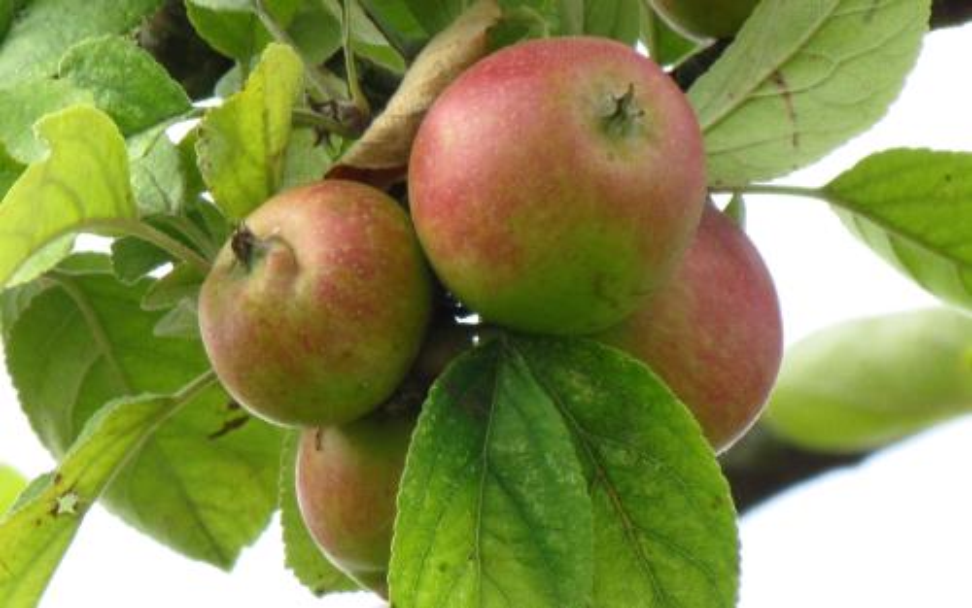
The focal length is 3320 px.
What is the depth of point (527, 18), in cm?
77.4
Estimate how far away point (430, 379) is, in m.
0.759
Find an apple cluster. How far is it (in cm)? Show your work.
Position in the image: (512, 251)
Endpoints: (228, 387), (702, 181)
Span in pixels = sqrt((702 - 228)**2 + (387 - 181)**2) = 517 px
Actual span ~ 11.3 cm
Depth = focal length * actual span / span in pixels = 3320 * 11.3 / 517 = 72.6 cm
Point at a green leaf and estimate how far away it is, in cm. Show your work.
Position in the image: (203, 480)
Endpoints: (150, 535), (259, 420)
Span in pixels = sqrt((259 - 150)**2 + (535 - 420)**2) = 158 px
Actual span ~ 4.4 cm
Depth = focal length * actual span / span in pixels = 3320 * 4.4 / 158 = 92.5 cm
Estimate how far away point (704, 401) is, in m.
0.757
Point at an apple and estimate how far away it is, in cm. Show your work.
Position in the image: (556, 185)
Endpoints: (463, 302), (654, 65)
Span in pixels = sqrt((654 - 463)**2 + (302 - 65)**2) = 304 px
Actual span ~ 6.6 cm
Depth = focal length * actual span / span in pixels = 3320 * 6.6 / 304 = 72.1 cm
